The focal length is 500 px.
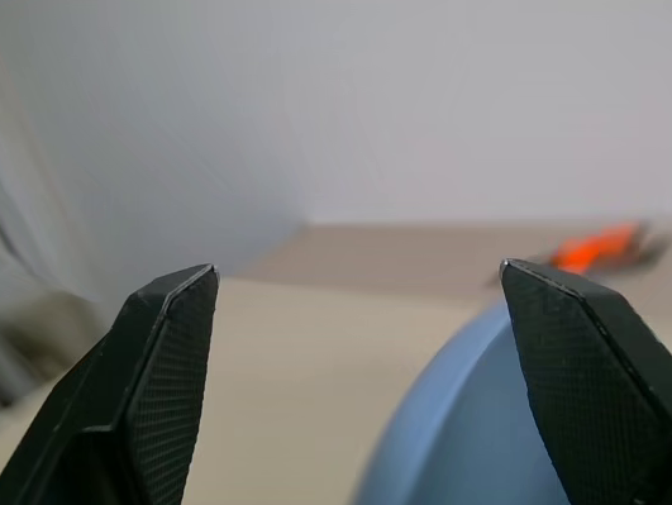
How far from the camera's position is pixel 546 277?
8.6 cm

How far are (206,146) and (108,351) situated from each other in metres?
0.85

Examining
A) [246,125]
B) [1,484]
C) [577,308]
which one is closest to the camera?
[1,484]

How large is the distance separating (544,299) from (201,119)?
0.83m

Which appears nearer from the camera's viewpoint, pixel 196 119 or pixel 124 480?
pixel 124 480

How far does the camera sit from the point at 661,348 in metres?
0.07

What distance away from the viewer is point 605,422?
0.226 ft

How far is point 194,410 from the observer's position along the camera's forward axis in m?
0.08

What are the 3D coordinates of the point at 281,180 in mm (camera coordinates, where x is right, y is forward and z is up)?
(-90, 825, 119)

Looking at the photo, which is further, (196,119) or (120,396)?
(196,119)

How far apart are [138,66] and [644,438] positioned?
37.20 inches

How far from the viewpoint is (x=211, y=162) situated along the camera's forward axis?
2.876 feet

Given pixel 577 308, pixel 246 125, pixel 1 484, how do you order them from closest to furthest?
1. pixel 1 484
2. pixel 577 308
3. pixel 246 125

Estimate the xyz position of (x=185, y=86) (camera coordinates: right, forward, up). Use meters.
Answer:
(-0.253, 0.826, 0.279)

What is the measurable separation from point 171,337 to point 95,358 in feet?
0.04

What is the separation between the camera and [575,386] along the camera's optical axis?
7.6cm

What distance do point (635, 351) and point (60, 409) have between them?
0.07 metres

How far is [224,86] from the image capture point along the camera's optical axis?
79.1 cm

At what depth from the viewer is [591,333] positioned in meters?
0.07

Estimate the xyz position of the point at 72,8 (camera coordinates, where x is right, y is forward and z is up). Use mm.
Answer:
(-468, 857, 435)

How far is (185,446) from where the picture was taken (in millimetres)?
75

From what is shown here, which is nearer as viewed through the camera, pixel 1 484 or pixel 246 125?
pixel 1 484
